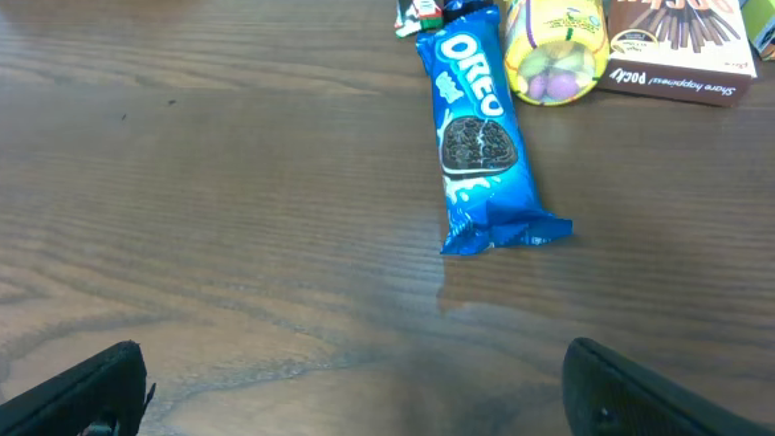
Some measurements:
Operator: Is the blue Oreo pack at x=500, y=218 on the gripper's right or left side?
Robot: Right
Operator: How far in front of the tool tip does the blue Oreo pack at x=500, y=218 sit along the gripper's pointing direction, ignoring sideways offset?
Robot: 0.108 m
